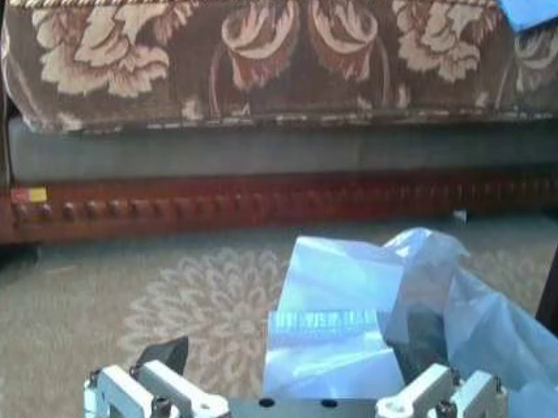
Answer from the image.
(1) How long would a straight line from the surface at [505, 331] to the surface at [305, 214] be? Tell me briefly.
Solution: The distance of the surface at [505, 331] from the surface at [305, 214] is about 58.0 cm.
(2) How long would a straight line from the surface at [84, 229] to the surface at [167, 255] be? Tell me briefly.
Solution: The distance of the surface at [84, 229] from the surface at [167, 255] is about 19.1 cm.
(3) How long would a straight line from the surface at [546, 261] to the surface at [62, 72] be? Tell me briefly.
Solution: The distance of the surface at [546, 261] from the surface at [62, 72] is about 112.3 cm.
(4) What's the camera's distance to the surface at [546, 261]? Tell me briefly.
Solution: The z-distance from the camera to the surface at [546, 261] is 107.8 cm.
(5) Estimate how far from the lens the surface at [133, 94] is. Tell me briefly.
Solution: The surface at [133, 94] sits 67.0 cm from the camera.
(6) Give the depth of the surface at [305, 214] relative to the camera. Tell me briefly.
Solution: From the viewpoint of this photo, the surface at [305, 214] is 91.3 cm away.
